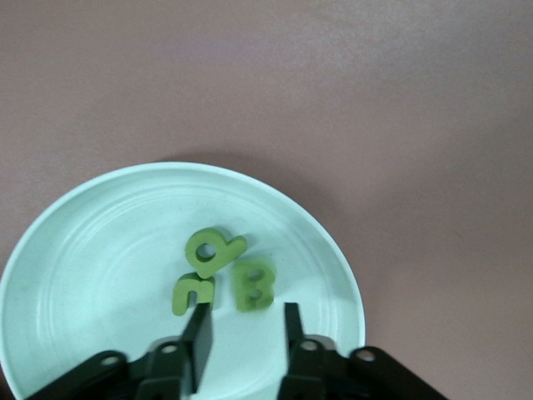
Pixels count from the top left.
Locate a mint green plate and estimate the distance from the camera (m).
=> x=83, y=250, 0.18 meters
